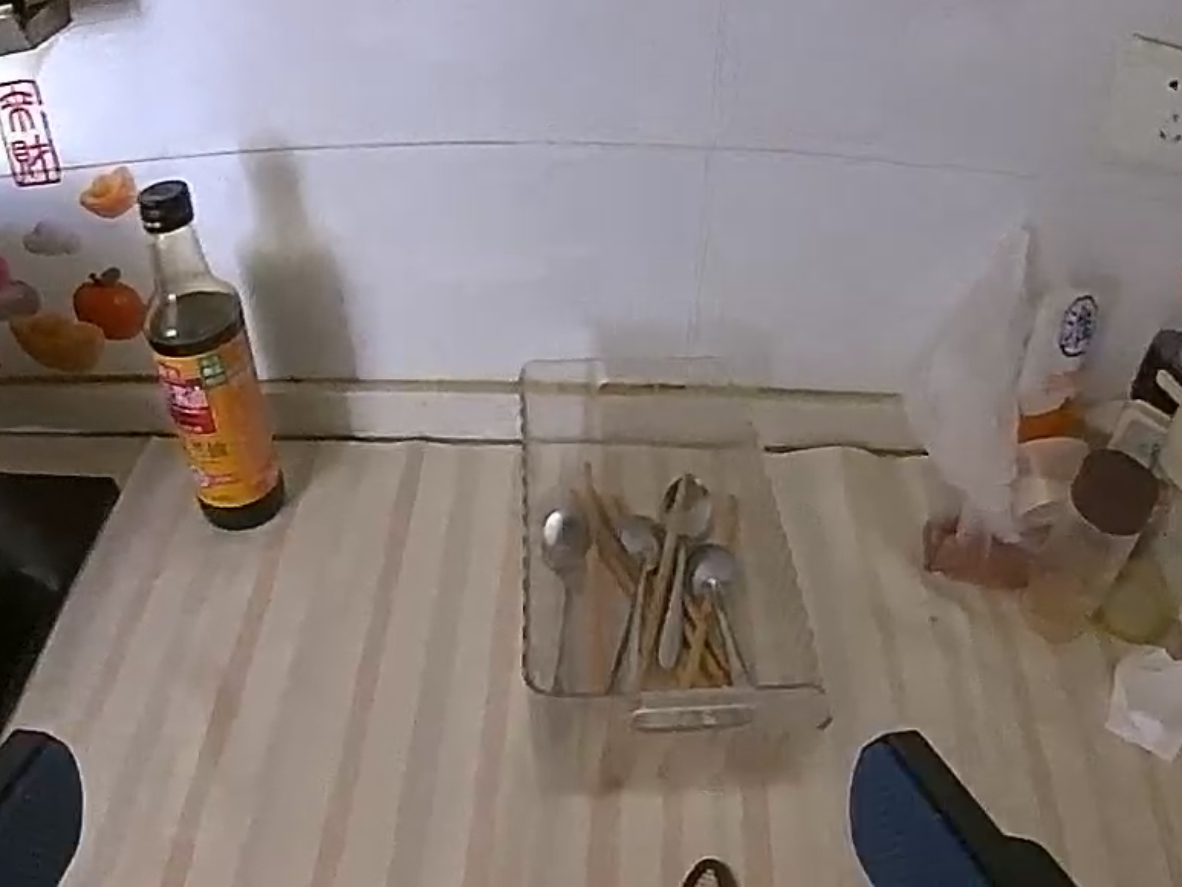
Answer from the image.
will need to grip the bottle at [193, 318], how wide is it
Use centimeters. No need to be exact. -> 5 centimeters
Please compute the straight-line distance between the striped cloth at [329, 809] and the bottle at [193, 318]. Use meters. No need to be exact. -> 0.28 meters
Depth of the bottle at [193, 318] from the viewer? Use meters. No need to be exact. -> 0.51 meters
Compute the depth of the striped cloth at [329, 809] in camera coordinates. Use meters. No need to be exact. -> 0.45 meters
